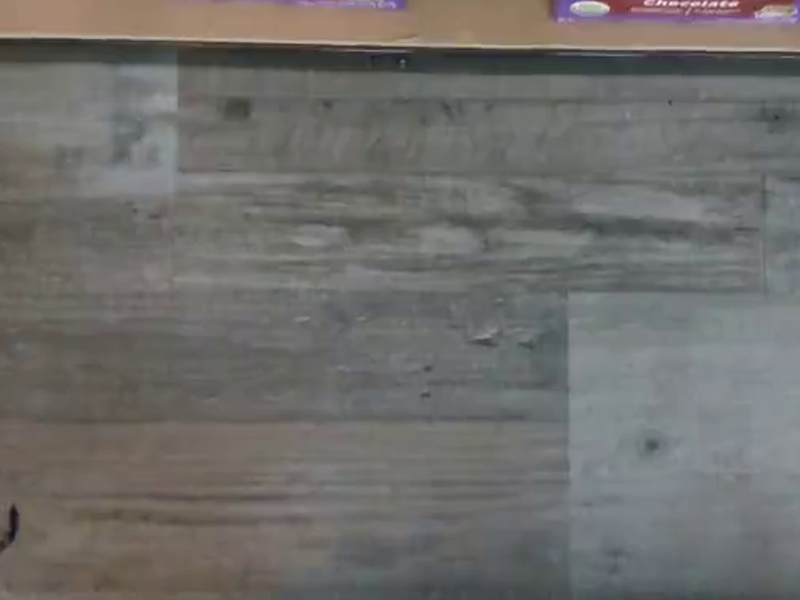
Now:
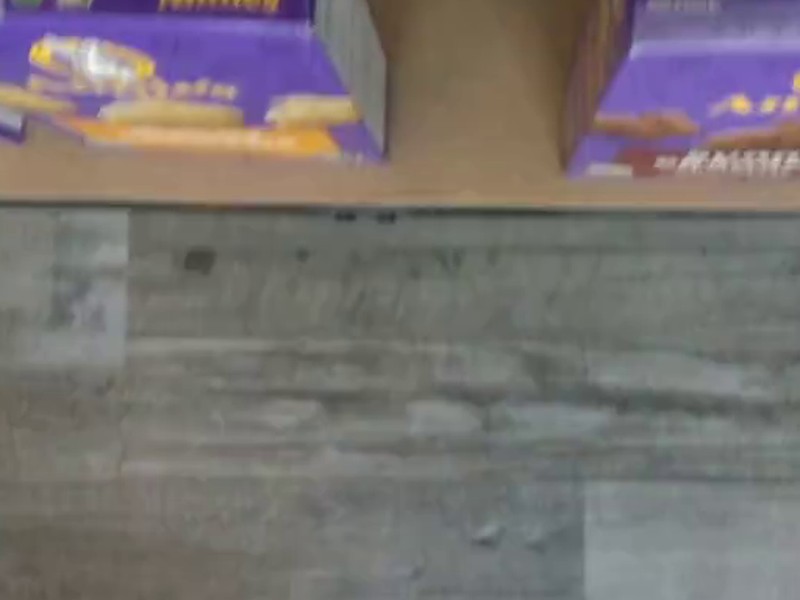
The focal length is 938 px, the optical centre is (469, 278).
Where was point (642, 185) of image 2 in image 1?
[617, 28]
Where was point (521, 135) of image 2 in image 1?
out of view
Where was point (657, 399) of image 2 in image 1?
[629, 224]
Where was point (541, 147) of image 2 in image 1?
out of view
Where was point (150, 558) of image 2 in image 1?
[200, 358]
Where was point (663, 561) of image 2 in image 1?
[633, 359]
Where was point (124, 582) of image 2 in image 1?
[178, 377]
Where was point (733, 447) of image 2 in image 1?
[693, 264]
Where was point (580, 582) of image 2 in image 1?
[564, 376]
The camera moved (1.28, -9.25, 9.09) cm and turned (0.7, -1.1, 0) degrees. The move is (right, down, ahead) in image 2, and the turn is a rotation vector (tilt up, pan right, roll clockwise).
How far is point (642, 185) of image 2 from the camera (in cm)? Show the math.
Same point in image 1: (617, 28)
Lens distortion: small
Without the rotation = (617, 28) rotated by (-0.7, 1.1, 0) degrees = (635, 39)
Parallax in y = 39 - 185 = -146 px
Pixels from centre = 39 - 278 = -239 px
Depth = (focal length * move down - pixels from centre * move ahead) / parallax = (938 * (-9.25) - (-239) * 9.09) / (-146) = (-8676.5 - (-2172.51)) / (-146) = -6503.99 / (-146) = 44.5 cm
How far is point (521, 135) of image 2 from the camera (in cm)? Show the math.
Same point in image 1: out of view, so can't triangulate
Estimated depth ~ 44.6 cm
